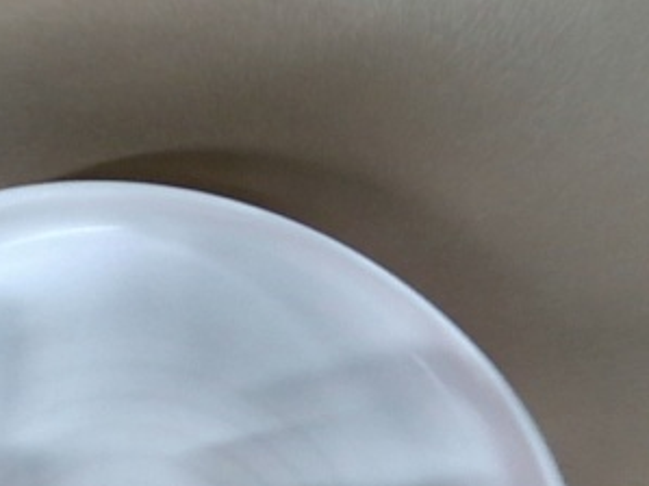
Is the spot at (580,309) at less than 0.31 m from the camera? True or false? true
Estimate how far from the lens the spot at (450,42) is. around 0.162 m
What's the camera's distance to the spot at (150,309)? around 0.168 m
Estimate how far from the lens the spot at (235,46) is. around 0.163 m
What's the distance from my viewpoint to the spot at (574,458)? around 0.180 m
Give the depth of the spot at (435,64) relative to the camera. around 0.163 m
Tell me how far it is between the spot at (235,46) and the spot at (574,458). around 0.111 m
